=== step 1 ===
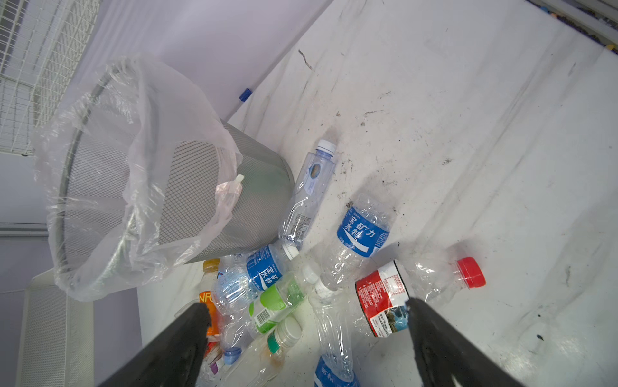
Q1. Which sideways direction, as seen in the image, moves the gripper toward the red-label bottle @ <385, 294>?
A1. right

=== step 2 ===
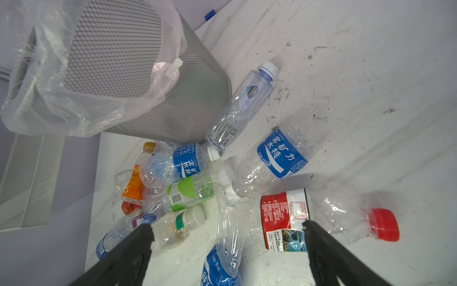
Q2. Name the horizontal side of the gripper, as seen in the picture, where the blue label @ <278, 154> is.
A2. right

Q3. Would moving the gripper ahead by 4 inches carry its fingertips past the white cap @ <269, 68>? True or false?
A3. false

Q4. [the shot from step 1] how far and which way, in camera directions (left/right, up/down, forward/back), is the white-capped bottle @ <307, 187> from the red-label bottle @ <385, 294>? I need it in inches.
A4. 4.1 left; 5.3 up; 3.4 forward

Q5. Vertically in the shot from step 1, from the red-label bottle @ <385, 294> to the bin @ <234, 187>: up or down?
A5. up

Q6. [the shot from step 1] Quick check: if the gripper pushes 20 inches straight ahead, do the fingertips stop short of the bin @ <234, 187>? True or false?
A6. false

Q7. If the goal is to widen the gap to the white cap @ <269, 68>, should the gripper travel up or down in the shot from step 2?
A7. down

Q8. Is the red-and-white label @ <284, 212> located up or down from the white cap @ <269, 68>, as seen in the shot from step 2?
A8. down

